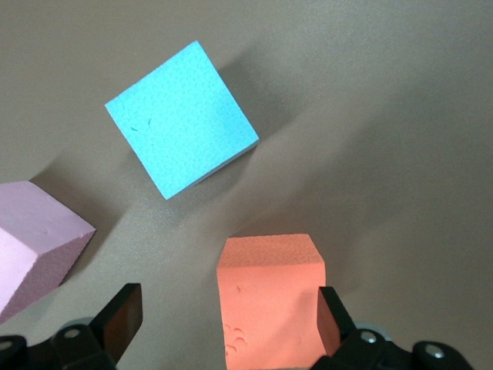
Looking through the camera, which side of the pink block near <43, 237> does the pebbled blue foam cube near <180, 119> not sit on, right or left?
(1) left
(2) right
1
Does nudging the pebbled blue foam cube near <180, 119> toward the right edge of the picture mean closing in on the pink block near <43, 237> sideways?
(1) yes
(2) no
2
